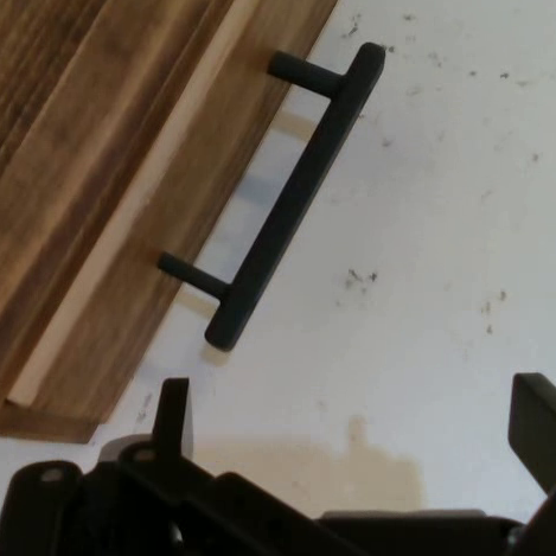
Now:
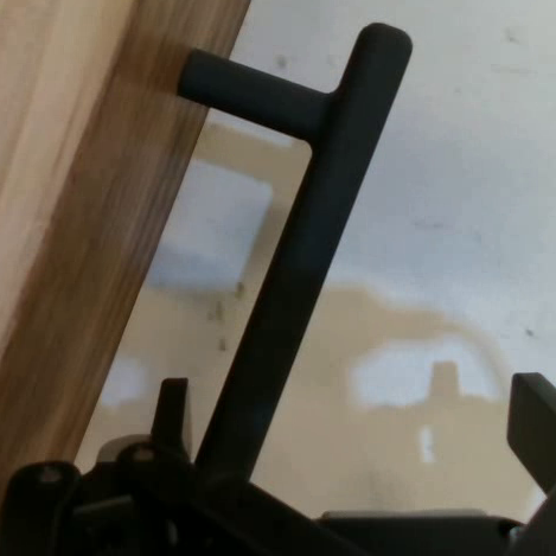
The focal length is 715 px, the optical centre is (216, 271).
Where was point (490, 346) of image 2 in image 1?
out of view
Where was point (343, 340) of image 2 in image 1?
out of view
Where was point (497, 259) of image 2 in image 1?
out of view
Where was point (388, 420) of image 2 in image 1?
out of view
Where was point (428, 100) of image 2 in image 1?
out of view
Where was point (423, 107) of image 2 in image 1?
out of view
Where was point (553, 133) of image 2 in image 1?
out of view
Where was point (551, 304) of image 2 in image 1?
out of view
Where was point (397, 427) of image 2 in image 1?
out of view
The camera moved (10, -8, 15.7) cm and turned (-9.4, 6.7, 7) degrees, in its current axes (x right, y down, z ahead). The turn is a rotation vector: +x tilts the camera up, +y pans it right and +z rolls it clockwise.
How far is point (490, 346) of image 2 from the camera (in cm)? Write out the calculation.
Match in image 1: out of view, so can't triangulate
Depth ~ 24.6 cm
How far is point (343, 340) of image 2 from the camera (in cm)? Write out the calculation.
Match in image 1: out of view, so can't triangulate
Depth ~ 25.2 cm
